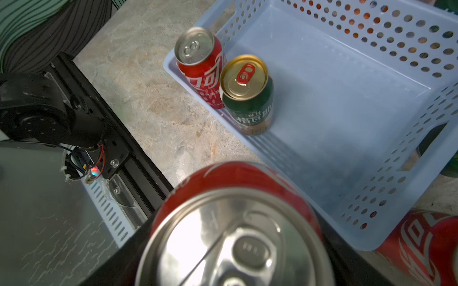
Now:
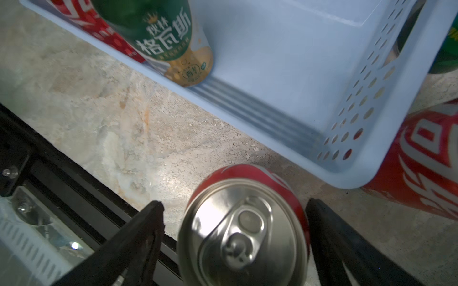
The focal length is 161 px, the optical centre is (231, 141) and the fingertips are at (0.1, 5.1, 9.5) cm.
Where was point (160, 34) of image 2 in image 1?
[253, 117]
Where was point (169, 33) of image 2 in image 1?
[258, 116]
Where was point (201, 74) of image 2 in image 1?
[263, 130]
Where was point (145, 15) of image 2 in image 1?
[251, 111]
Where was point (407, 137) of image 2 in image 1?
[405, 228]
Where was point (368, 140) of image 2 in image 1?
[379, 221]
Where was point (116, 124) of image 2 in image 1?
[191, 147]
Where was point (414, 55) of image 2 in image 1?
[422, 172]
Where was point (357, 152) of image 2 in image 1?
[370, 227]
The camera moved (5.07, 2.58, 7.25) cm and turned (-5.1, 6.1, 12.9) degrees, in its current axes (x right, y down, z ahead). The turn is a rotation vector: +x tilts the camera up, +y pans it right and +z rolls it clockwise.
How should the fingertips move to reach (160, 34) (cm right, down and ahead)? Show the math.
Match in image 1: (253, 117)
Lens distortion: small
With the camera's turn undone = (253, 117) rotated by (5.1, -6.1, -12.9) degrees = (229, 100)
Disparity in x = 229 - 160 = 69 px
Pixels from centre = 229 - 231 = -2 px
Depth = (focal length · move right - pixels from centre · move ahead) / disparity = (161 · 5.07 - (-2) · 7.25) / 69 = (816.27 - (-14.5)) / 69 = 830.77 / 69 = 12.0 cm
Right of the camera ≈ -5.3 cm
Down from the camera ≈ -7.4 cm
From the fingertips = (right, down, depth) - fingertips = (-5.3, -7.4, 12.0) - (0.1, 5.1, 9.5) = (-5.4, -12.5, 2.5) cm
Would closing now pinch that exact spot? no
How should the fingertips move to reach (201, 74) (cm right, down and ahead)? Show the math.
Match in image 1: (263, 130)
Lens distortion: small
With the camera's turn undone = (263, 130) rotated by (5.1, -6.1, -12.9) degrees = (241, 111)
Disparity in x = 241 - 201 = 40 px
Pixels from centre = 241 - 231 = 10 px
Depth = (focal length · move right - pixels from centre · move ahead) / disparity = (161 · 5.07 - 10 · 7.25) / 40 = (816.27 - 72.5) / 40 = 743.77 / 40 = 18.6 cm
Right of the camera ≈ -3.5 cm
Down from the camera ≈ -7.2 cm
From the fingertips = (right, down, depth) - fingertips = (-3.5, -7.2, 18.6) - (0.1, 5.1, 9.5) = (-3.6, -12.3, 9.1) cm
Would closing now pinch that exact spot? no
